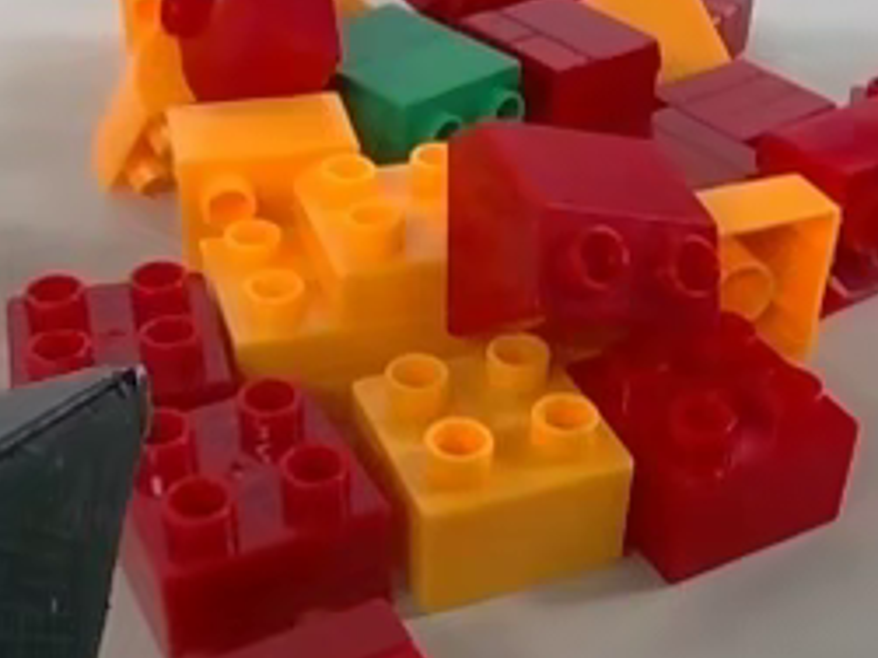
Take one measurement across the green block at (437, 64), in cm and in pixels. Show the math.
Actual size ≈ 3.0 cm
Edges: (343, 99), (488, 46)
Apparent size = √((488 − 343)² + (99 − 46)²) = 154 px
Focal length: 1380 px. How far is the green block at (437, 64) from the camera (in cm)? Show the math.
Distance from the camera = focal length × actual size / apparent size = 1380 × 3.0 / 154 = 26.9 cm
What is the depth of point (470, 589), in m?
0.192
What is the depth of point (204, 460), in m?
0.185
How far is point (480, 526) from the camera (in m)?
0.186
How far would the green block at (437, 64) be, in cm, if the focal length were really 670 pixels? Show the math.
Distance from the camera = focal length × actual size / apparent size = 670 × 3.0 / 154 = 13.1 cm
